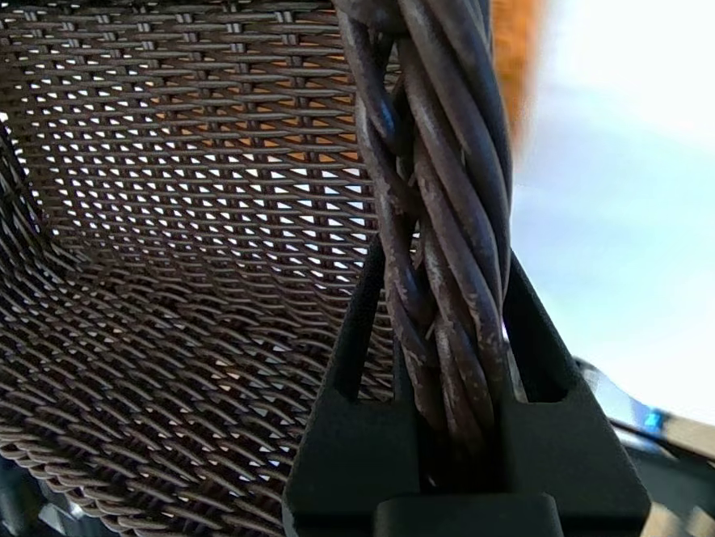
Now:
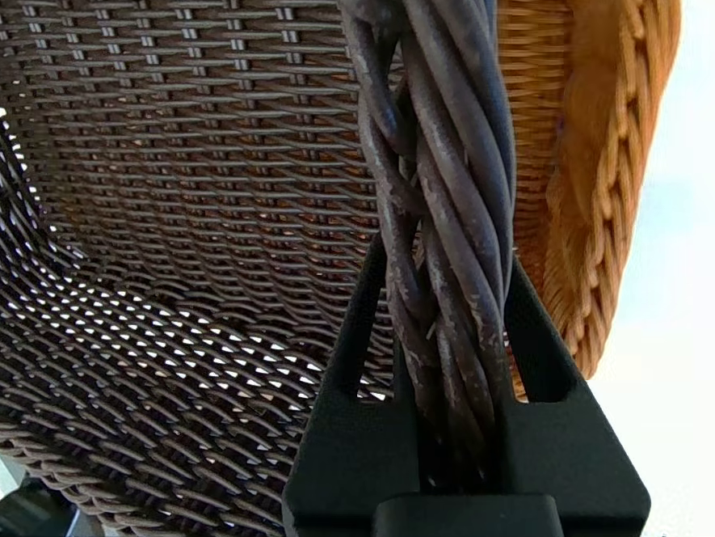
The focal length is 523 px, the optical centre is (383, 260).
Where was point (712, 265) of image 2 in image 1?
[617, 157]
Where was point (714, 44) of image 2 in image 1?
out of view
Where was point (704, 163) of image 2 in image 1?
[606, 79]
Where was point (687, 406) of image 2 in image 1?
[607, 278]
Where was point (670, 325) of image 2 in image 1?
[591, 209]
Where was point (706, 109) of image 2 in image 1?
[604, 39]
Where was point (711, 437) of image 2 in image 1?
[625, 303]
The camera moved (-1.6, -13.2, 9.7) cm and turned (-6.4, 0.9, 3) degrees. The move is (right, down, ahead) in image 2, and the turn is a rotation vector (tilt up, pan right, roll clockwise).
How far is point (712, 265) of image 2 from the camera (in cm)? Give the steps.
In image 1: (617, 157)
Lens distortion: small
Corrected for the turn = (617, 157) rotated by (6.4, -0.9, -3) degrees = (607, 83)
Disparity in y = 83 − 265 = -182 px
Pixels from centre = 83 − 260 = -177 px
Depth = (focal length × move down − pixels from centre × move ahead) / disparity = (523 × (-13.2) − (-177) × 9.7) / (-182) = (-6903.6 − (-1716.9)) / (-182) = -5186.7 / (-182) = 28.5 cm
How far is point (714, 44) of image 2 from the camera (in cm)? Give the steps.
In image 1: out of view, so can't triangulate
Estimated depth ≈ 24.4 cm
